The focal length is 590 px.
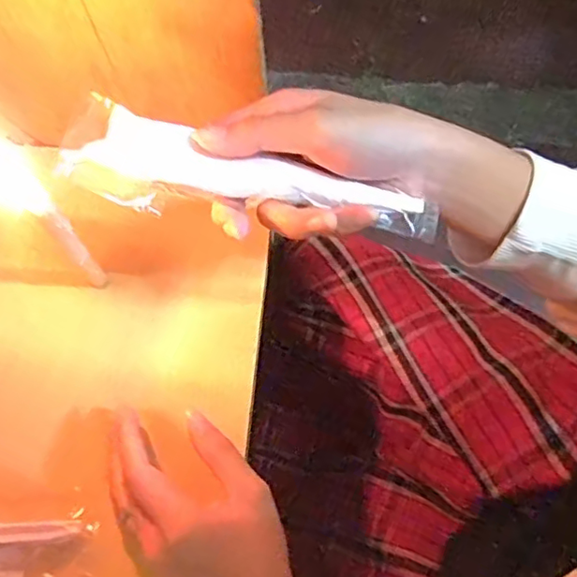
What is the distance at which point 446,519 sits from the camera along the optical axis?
487 mm

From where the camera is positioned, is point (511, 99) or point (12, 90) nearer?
point (12, 90)

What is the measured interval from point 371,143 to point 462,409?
0.257 m

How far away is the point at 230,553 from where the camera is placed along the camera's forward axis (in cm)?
31.6

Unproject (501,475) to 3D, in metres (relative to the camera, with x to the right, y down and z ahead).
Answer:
(0.160, 0.140, 0.442)

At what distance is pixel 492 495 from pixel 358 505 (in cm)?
13.2

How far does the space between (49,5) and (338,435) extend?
43.2cm

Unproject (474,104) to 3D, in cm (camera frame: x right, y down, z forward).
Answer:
(36.7, -36.3, 116.1)

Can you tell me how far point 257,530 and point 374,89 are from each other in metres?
1.033

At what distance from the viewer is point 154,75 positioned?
37.5 cm

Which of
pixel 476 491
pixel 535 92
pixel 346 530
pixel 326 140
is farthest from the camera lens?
pixel 535 92

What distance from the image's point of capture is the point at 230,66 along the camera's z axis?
363 millimetres

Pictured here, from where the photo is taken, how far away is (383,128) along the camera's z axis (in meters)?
0.288

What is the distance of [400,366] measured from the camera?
0.477 metres

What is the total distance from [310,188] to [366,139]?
0.036m

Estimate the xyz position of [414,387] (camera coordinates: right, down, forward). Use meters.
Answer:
(0.101, 0.079, 0.472)

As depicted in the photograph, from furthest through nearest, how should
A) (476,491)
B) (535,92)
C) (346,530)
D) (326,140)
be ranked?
(535,92)
(346,530)
(476,491)
(326,140)

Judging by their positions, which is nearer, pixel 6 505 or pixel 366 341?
pixel 6 505

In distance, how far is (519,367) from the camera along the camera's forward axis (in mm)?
468

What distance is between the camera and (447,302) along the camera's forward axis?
51.1cm

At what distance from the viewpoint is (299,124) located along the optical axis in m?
0.280

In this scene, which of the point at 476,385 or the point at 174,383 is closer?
the point at 174,383

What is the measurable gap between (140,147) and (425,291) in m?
0.307
